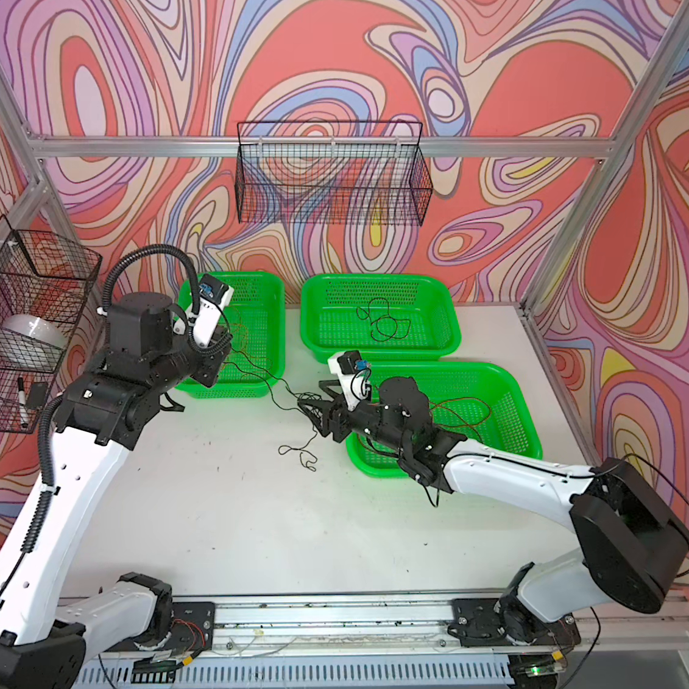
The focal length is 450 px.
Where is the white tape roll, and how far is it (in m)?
(25, 337), 0.706 m
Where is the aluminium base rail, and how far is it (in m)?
(412, 646), 0.731 m
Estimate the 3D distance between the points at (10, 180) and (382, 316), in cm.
89.8
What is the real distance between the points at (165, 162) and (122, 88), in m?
0.16
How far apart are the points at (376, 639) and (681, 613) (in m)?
0.54
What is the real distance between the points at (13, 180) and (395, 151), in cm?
77.3
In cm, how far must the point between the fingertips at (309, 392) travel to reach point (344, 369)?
12.2
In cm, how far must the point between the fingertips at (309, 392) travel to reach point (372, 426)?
14.5
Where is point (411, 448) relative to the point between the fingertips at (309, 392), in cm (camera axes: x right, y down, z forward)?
14.4, 6.6, -15.9
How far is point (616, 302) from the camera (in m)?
0.94
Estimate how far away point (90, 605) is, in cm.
52.8
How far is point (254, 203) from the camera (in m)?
1.06
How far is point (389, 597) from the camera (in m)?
0.78
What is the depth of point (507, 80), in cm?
85.9
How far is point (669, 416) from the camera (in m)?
0.81
